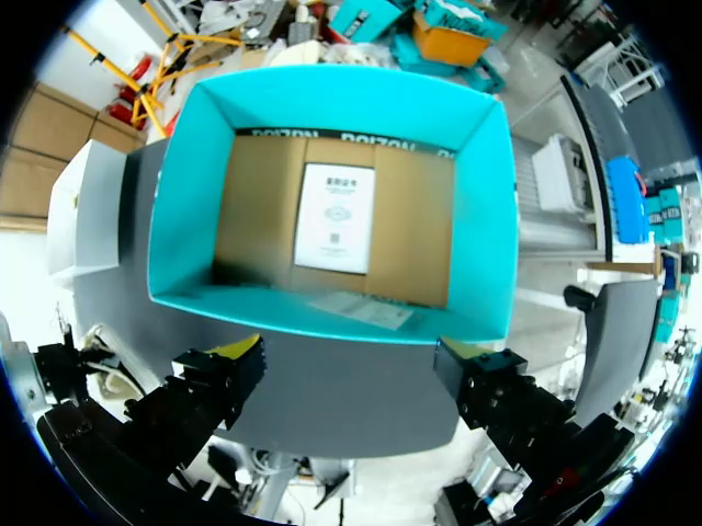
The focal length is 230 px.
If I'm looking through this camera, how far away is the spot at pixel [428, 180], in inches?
13.4 in
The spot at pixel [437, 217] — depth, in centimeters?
34.2 cm
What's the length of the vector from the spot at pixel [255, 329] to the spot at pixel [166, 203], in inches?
9.4 in
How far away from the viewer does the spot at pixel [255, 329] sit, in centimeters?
34.8 cm
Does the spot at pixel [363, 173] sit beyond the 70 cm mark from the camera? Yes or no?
no
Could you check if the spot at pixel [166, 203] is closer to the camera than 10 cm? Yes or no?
no
